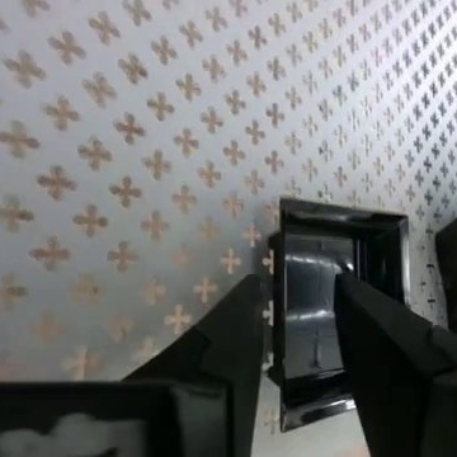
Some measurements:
Question: What left/right and up/down correction puts the square dark mini plate @ (334, 240) dead ahead of the jaws?
Answer: 12 millimeters to the right, then 2 millimeters up

Question: Forward distance along the approach axis, fingertips to the square dark mini plate @ (334, 240)?
(A) 34 millimeters
(B) 17 millimeters
Answer: A

